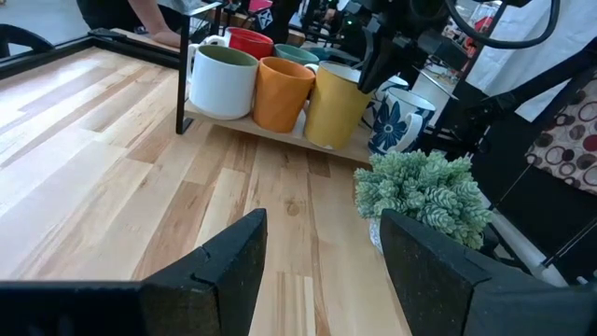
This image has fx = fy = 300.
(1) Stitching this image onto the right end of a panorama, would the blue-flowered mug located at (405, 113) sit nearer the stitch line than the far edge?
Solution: No.
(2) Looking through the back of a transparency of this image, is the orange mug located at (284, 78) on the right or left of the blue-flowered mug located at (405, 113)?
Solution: Right.
